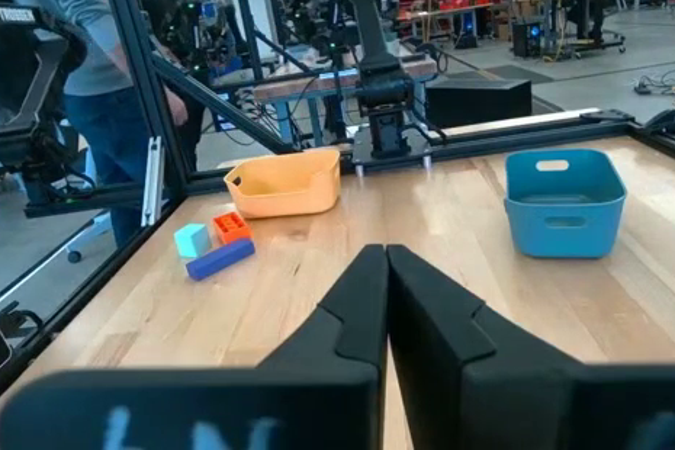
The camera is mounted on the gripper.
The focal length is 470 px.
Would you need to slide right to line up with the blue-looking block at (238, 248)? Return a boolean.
false

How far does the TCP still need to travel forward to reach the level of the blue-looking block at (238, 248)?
roughly 37.9 cm

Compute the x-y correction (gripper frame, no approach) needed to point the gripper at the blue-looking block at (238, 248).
left 13.3 cm / down 20.0 cm

